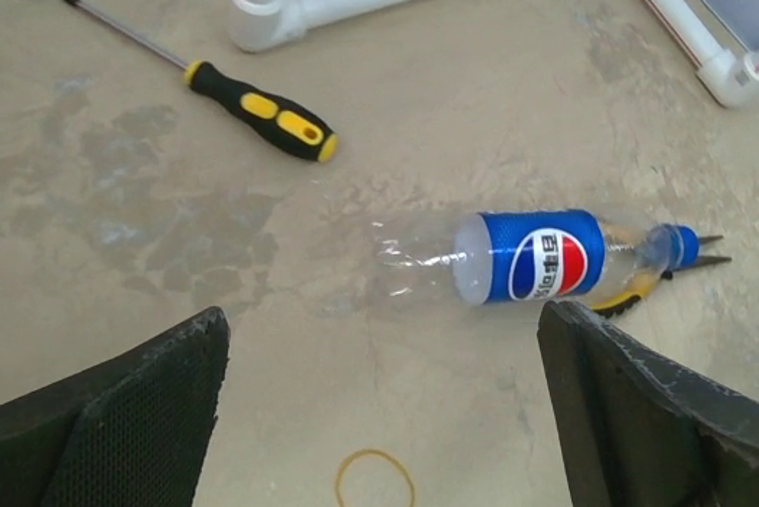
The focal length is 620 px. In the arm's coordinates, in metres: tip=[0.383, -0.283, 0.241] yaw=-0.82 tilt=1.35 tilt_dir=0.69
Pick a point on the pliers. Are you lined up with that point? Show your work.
Pliers: pixel (619, 304)
Going straight down, the gripper lands at: (296, 444)
Offset right in the image ≈ 0.207 m
Offset up in the image ≈ 0.097 m
Image right, in the arm's axes = (cos(yaw), sin(yaw)) = (cos(-0.82), sin(-0.82)) = (0.682, -0.731)
Image up, in the arm's axes = (-sin(yaw), cos(yaw)) = (0.731, 0.682)
Move = offset right · image right + offset up · image up = 0.207 · (0.682, -0.731) + 0.097 · (0.731, 0.682) = (0.212, -0.085) m
New position = tip + move = (0.383, -0.283) + (0.212, -0.085) = (0.595, -0.368) m
Length of the move = √(0.212² + (-0.085)²) = 0.228 m
Lined up (within 0.02 m)? 0.228 ≥ 0.02, so no
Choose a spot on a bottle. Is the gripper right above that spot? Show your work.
Bottle: pixel (484, 257)
Going straight down, the gripper lands at: (296, 444)
Offset right in the image ≈ 0.091 m
Offset up in the image ≈ 0.097 m
Image right, in the arm's axes = (cos(yaw), sin(yaw)) = (cos(-0.82), sin(-0.82)) = (0.682, -0.731)
Image up, in the arm's axes = (-sin(yaw), cos(yaw)) = (0.731, 0.682)
Move = offset right · image right + offset up · image up = 0.091 · (0.682, -0.731) + 0.097 · (0.731, 0.682) = (0.133, 0.000) m
New position = tip + move = (0.383, -0.283) + (0.133, 0.000) = (0.516, -0.283) m
Length of the move = √(0.133² + 0.000²) = 0.133 m
Lined up (within 0.02 m)? 0.133 ≥ 0.02, so no
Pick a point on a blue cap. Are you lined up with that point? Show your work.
Blue cap: pixel (684, 239)
Going straight down, the gripper lands at: (296, 444)
Offset right in the image ≈ 0.245 m
Offset up in the image ≈ 0.138 m
Image right, in the arm's axes = (cos(yaw), sin(yaw)) = (cos(-0.82), sin(-0.82)) = (0.682, -0.731)
Image up, in the arm's axes = (-sin(yaw), cos(yaw)) = (0.731, 0.682)
Move = offset right · image right + offset up · image up = 0.245 · (0.682, -0.731) + 0.138 · (0.731, 0.682) = (0.268, -0.085) m
New position = tip + move = (0.383, -0.283) + (0.268, -0.085) = (0.651, -0.368) m
Length of the move = √(0.268² + (-0.085)²) = 0.281 m
Lined up (within 0.02 m)? 0.281 ≥ 0.02, so no
